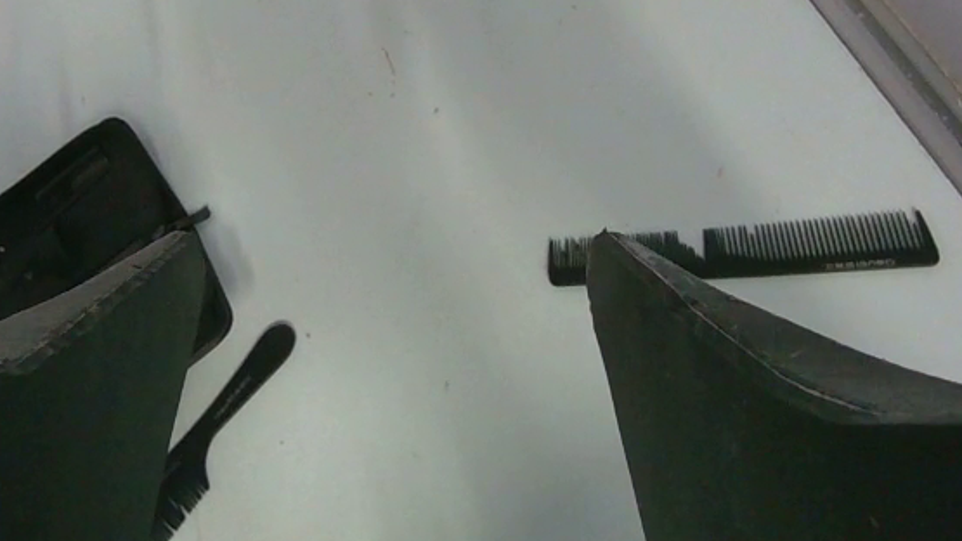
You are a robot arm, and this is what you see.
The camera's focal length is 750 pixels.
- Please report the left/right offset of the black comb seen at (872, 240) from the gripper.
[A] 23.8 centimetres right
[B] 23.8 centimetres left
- A
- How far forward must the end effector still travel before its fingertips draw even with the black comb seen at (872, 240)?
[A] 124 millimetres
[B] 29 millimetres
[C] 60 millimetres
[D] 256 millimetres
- A
